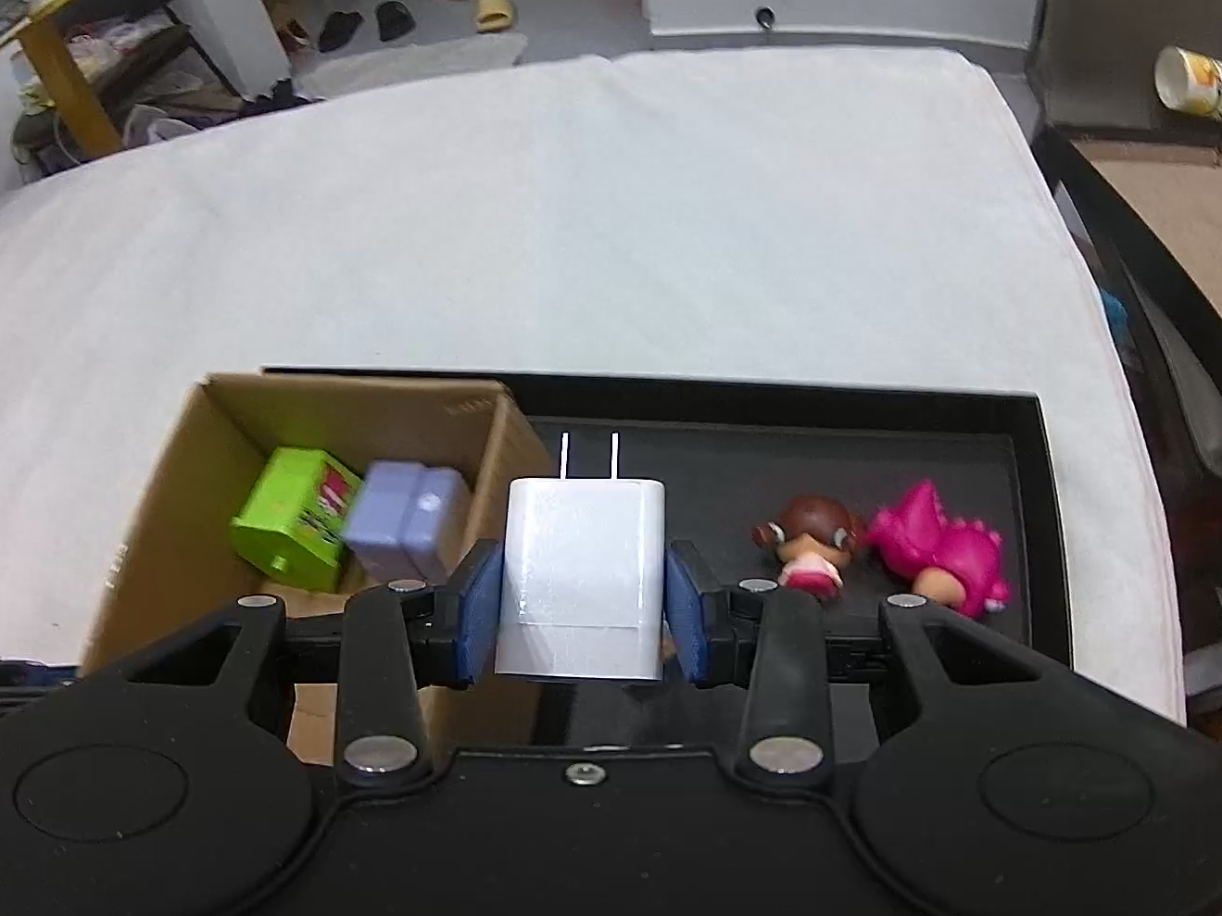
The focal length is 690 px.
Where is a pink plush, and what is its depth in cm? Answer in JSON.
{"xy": [913, 533], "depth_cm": 25.5}
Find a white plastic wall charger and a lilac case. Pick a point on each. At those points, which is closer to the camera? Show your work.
White plastic wall charger: pixel (583, 541), depth: about 13.1 cm
Lilac case: pixel (387, 495), depth: about 28.4 cm
Comparison: 13.1 < 28.4
Closer: white plastic wall charger
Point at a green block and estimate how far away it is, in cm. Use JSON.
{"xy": [289, 524], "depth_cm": 27.5}
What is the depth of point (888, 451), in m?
0.309
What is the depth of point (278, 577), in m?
0.306
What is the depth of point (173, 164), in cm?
67.9
